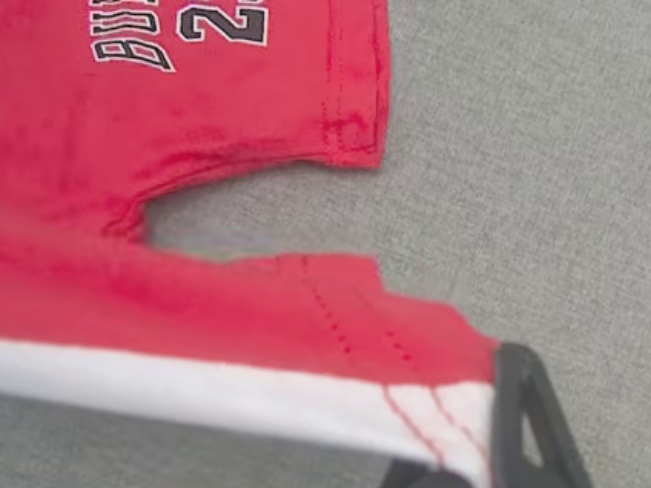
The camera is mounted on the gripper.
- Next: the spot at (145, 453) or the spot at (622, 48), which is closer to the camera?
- The closer one is the spot at (145, 453).
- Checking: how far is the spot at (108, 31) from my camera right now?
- The camera is 28.2 cm from the spot at (108, 31).
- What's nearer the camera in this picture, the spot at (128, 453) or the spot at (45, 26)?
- The spot at (128, 453) is closer.
